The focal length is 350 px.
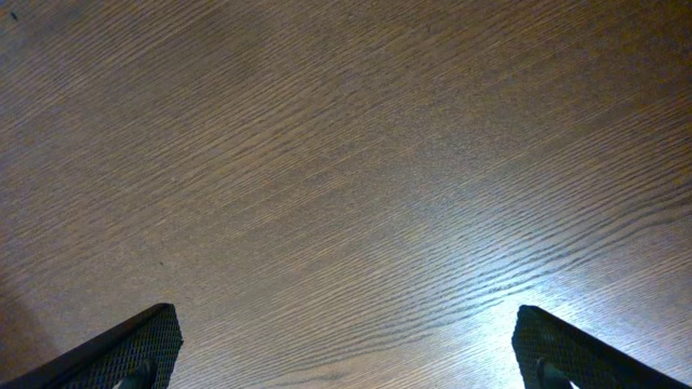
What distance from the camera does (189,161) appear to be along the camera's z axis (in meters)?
0.24

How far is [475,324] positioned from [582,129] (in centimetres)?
15.5

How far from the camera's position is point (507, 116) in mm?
230

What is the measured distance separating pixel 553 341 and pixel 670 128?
240mm

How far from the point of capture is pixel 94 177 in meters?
0.24

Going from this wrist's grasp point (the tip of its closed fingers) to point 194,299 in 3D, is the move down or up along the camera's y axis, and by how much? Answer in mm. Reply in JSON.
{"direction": "down", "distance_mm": 45}

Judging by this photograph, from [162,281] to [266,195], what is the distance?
0.10 m

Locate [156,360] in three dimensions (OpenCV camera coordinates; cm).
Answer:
(-4.5, 4.1, 8.4)

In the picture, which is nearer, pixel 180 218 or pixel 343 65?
pixel 343 65

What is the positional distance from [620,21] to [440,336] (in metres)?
0.24

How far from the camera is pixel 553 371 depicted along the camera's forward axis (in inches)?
3.07

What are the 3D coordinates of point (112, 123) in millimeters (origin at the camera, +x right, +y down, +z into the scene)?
(-155, -47, 235)

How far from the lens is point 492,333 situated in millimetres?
258

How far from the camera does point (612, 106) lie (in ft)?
0.75

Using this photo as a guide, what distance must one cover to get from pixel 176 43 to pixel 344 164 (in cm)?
13.4

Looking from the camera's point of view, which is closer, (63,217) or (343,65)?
(343,65)

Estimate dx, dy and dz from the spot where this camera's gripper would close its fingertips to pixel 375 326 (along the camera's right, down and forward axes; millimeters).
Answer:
(25, 65, 165)

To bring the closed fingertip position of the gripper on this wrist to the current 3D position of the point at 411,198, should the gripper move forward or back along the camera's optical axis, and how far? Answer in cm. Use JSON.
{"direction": "forward", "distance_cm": 14.7}

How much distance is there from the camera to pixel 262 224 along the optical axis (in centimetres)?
24.8

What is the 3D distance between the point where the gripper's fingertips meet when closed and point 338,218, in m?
0.15

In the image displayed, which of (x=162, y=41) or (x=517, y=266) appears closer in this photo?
(x=162, y=41)

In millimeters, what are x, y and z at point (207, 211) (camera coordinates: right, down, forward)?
(-95, 13, 246)

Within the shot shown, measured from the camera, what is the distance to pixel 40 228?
0.822 feet

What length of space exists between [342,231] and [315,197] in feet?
0.10

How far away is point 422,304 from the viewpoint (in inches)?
10.08
